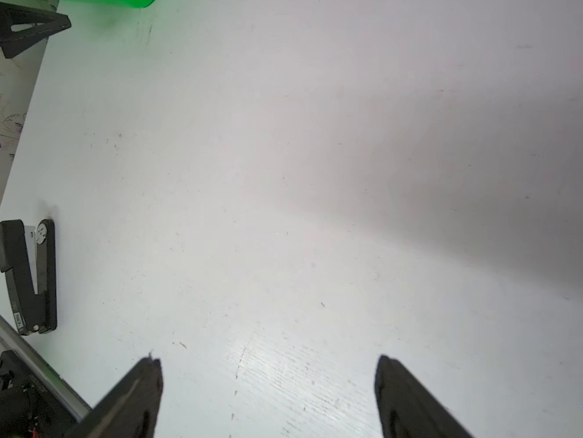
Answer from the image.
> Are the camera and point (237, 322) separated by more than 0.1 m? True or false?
True.
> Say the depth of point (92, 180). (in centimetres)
37.4 cm.
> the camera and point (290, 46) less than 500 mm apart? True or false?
True.
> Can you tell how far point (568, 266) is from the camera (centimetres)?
19.4 cm.
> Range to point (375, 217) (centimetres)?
23.5 cm.
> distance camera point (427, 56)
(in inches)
9.2 in.
